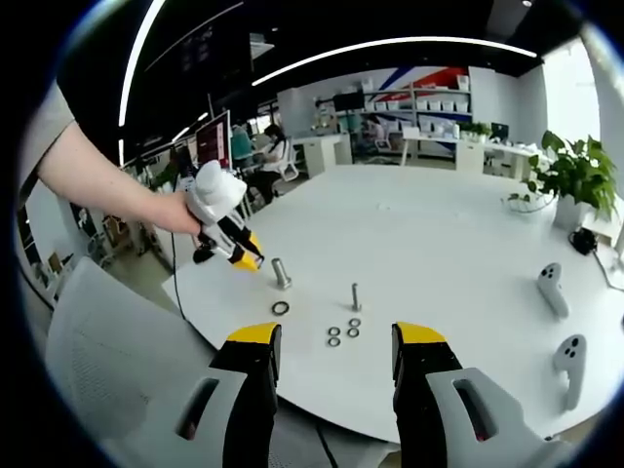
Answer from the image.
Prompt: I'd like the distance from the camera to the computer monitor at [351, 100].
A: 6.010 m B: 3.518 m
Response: B

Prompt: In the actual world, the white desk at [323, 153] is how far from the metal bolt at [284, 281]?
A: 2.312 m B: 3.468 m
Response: B

